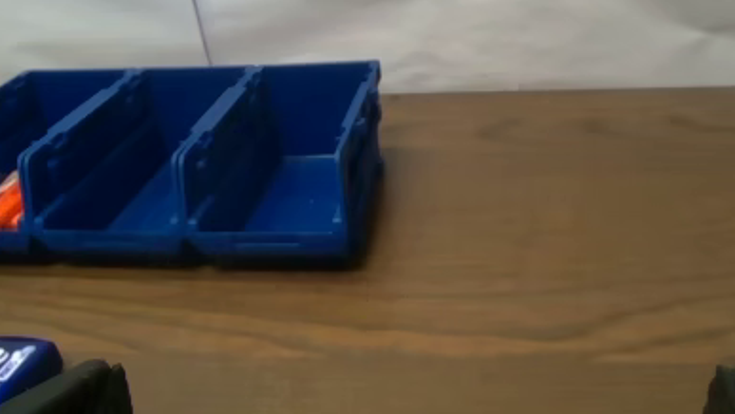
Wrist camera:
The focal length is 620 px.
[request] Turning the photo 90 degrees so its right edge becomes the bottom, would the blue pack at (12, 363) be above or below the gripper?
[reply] above
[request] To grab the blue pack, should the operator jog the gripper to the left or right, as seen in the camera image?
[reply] left
